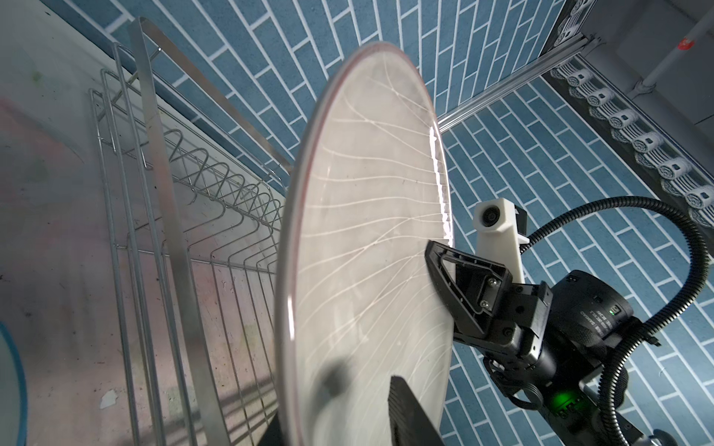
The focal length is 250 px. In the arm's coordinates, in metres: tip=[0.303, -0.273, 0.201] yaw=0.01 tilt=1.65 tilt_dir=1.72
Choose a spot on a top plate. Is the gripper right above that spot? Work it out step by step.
Top plate: pixel (365, 322)
Where the gripper would land: (345, 389)
Gap right in the picture ~ -0.005 m (measured parallel to the ground, though from here the point appears right of the landing spot)
Gap up in the picture ~ 0.023 m
Picture right, in the arm's axes = (cos(yaw), sin(yaw)) = (cos(0.01), sin(0.01)) = (1.000, 0.010)
Picture up, in the arm's axes = (-sin(yaw), cos(yaw)) = (-0.010, 1.000)
Move = gap right * picture right + gap up * picture up = -0.005 * (1.000, 0.010) + 0.023 * (-0.010, 1.000) = (-0.005, 0.023) m
New position = tip + move = (0.303, -0.273) + (-0.005, 0.023) = (0.298, -0.250) m
Distance to move = sqrt((-0.005)**2 + 0.023**2) = 0.024 m
Lined up (within 0.02 m)? 0.024 >= 0.02, so no
